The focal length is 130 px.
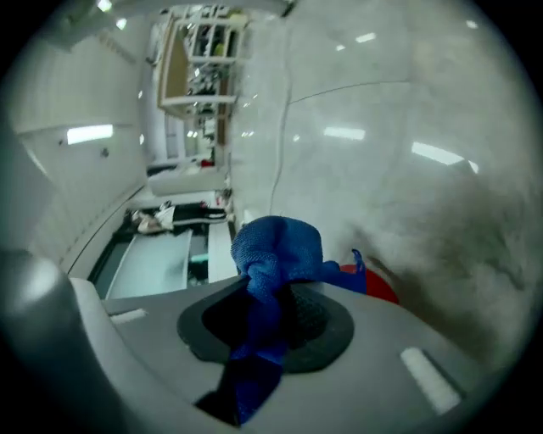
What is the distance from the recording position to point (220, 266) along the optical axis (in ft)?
4.200

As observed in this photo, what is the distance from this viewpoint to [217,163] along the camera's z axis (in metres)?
3.315

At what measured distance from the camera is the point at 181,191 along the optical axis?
2.481m

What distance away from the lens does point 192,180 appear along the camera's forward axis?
244.8 centimetres

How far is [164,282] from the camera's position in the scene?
1.191 m

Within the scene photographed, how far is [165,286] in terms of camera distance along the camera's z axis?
115.1 centimetres

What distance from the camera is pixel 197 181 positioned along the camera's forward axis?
2506 mm
